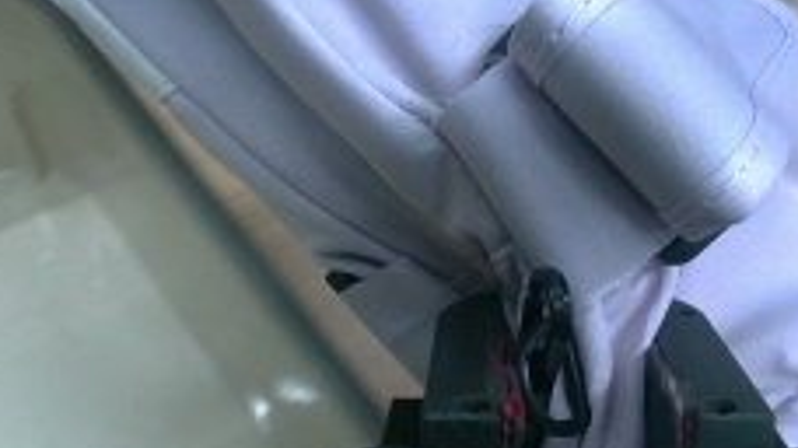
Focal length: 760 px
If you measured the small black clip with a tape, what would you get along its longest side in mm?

19 mm

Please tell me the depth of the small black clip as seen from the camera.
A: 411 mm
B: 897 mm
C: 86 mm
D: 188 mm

C

